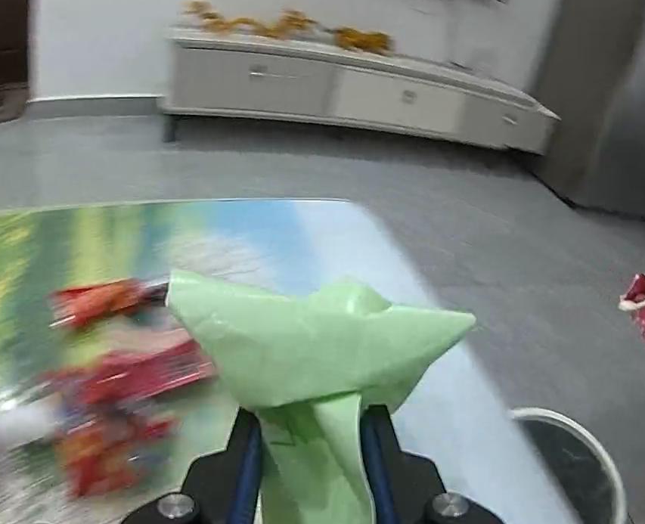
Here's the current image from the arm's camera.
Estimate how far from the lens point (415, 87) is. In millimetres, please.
about 1822 mm

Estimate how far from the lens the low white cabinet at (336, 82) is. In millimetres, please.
about 1728 mm

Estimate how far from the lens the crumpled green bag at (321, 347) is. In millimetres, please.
about 106 mm

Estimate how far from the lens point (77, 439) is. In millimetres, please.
about 201 mm

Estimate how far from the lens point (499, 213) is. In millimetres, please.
about 1792 mm

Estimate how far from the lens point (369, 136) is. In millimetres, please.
about 2140 mm

